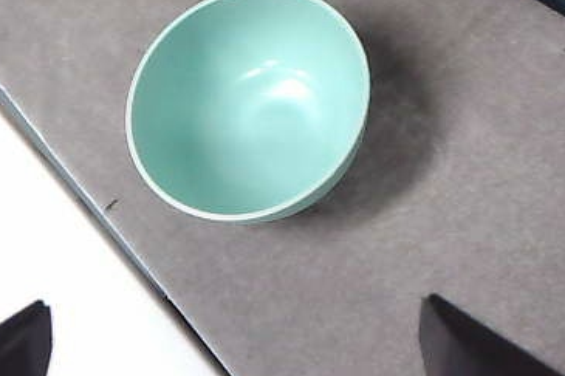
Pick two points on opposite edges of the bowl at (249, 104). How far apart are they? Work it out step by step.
Real size ≈ 11.8 cm
Edges: (126, 105), (369, 105)
Apparent size = 369 − 126 = 243 px
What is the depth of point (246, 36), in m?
0.367
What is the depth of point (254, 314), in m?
0.347
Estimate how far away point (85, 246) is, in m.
0.391
